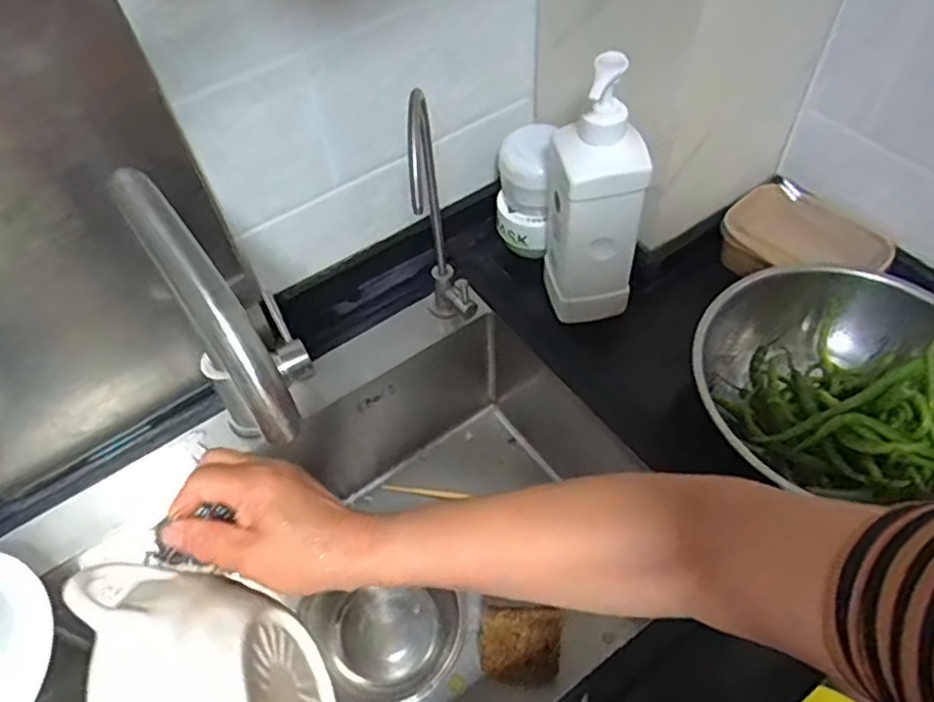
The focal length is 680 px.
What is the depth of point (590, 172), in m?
0.60
